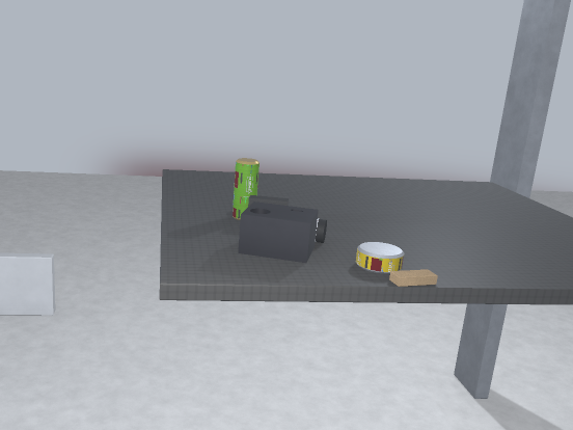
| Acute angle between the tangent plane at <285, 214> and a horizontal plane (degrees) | 0° |
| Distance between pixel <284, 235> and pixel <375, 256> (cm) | 17 cm |
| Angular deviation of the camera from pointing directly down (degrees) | 75° |
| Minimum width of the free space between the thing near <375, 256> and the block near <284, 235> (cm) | 9 cm |
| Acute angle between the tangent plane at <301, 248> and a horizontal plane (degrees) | 90° |
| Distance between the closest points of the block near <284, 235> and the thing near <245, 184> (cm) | 12 cm |
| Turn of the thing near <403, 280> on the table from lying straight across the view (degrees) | 21° |
